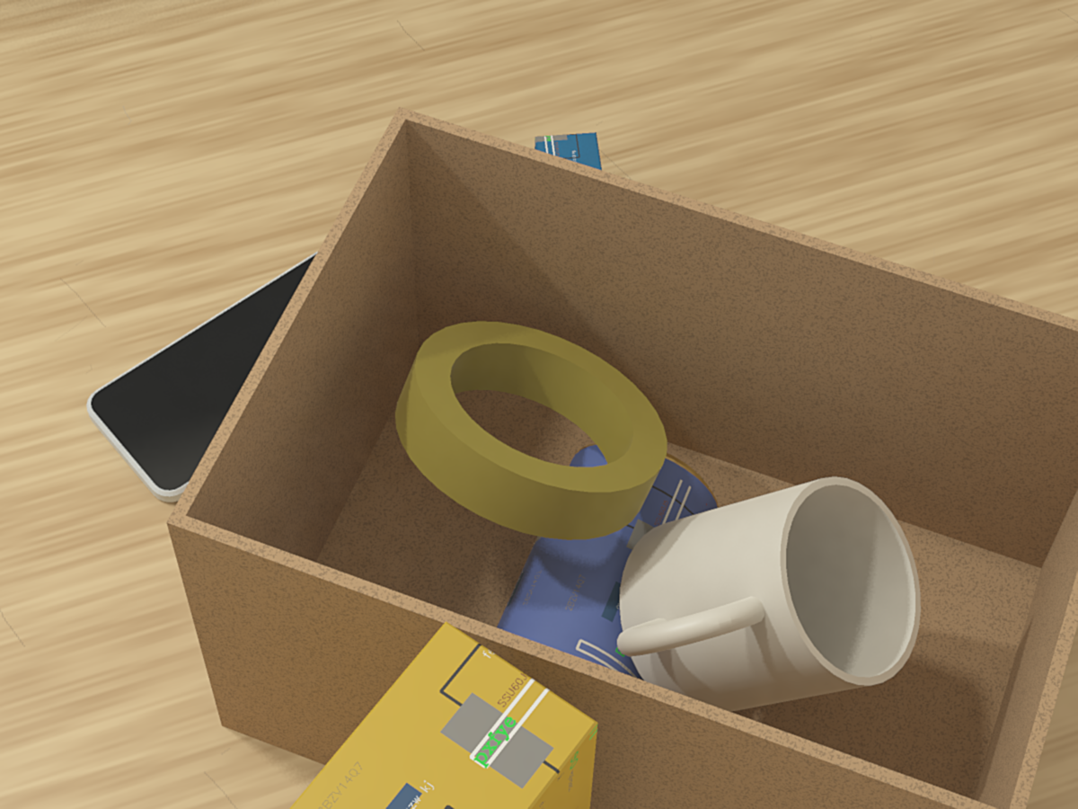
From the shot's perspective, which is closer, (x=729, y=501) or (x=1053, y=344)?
(x=1053, y=344)

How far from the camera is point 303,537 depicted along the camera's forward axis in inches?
34.41

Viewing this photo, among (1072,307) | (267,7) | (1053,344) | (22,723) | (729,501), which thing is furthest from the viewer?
(267,7)

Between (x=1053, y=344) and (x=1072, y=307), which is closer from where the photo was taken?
(x=1053, y=344)

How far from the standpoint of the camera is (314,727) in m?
0.828

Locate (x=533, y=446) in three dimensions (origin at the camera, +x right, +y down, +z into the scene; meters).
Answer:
(-0.003, 0.019, 0.938)

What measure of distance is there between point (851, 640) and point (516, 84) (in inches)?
14.46

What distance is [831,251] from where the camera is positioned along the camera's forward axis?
79.0 cm

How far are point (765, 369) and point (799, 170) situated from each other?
0.193 m

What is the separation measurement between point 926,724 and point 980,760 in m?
0.026

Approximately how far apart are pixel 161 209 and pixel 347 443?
0.619 ft

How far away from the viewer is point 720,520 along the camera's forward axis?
79.9cm

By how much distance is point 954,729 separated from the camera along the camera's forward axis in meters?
0.868

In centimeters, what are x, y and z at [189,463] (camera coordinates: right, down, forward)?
(-15.3, 2.6, 92.4)

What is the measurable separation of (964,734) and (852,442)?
0.420 feet

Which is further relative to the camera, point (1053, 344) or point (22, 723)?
point (22, 723)

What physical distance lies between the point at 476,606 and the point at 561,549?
0.232 ft

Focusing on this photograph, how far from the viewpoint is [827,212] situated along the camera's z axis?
1.014m

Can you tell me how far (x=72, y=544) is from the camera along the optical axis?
91.1 centimetres

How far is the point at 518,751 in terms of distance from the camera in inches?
25.01

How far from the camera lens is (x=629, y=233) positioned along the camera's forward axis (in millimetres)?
826

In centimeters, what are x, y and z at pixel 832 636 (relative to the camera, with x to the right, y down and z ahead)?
(11.5, 9.1, 83.0)

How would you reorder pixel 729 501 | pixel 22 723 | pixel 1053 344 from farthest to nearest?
pixel 729 501
pixel 22 723
pixel 1053 344
